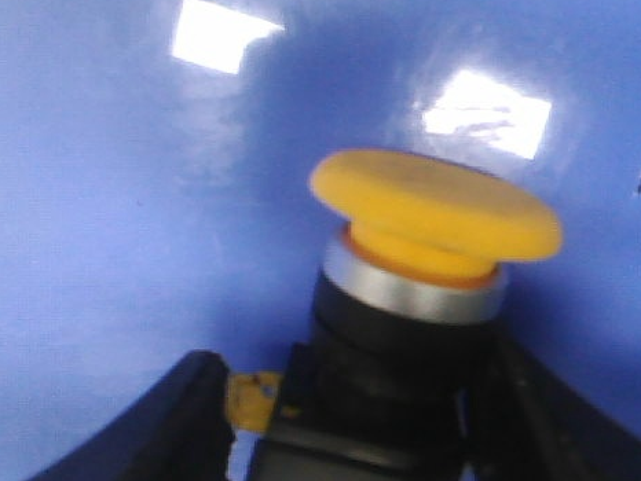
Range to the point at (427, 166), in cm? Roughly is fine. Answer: 12 centimetres.
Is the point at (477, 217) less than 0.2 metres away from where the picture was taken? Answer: Yes.
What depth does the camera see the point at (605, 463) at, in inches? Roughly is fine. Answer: 3 inches.
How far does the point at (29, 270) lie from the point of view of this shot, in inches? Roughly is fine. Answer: 5 inches.
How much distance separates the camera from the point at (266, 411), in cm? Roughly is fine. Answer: 11 centimetres.
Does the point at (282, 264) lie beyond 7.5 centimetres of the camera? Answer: Yes.
